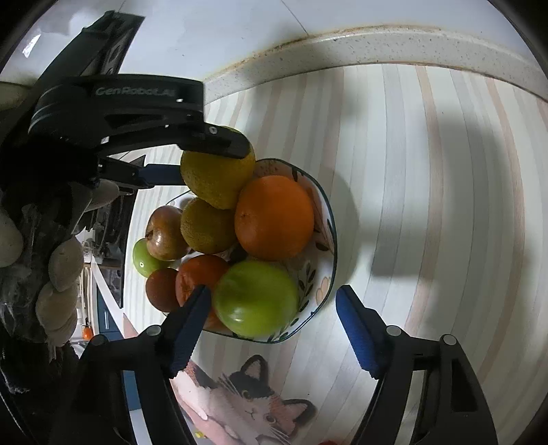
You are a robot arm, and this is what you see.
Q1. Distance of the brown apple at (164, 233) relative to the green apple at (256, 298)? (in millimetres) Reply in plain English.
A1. I'd say 134 millimetres.

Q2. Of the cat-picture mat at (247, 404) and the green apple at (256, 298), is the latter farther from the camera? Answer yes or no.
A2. No.

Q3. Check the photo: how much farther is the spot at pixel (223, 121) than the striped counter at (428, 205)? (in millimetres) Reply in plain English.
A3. The spot at pixel (223, 121) is farther by 146 millimetres.

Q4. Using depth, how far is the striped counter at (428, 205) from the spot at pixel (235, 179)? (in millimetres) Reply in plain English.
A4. Close to 143 millimetres.

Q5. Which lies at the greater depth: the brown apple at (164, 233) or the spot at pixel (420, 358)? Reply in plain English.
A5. The brown apple at (164, 233) is deeper.

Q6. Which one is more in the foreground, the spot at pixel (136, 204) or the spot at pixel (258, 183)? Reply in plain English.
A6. The nearer one is the spot at pixel (258, 183).

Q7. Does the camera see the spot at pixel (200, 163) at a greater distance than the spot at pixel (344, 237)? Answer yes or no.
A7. No.

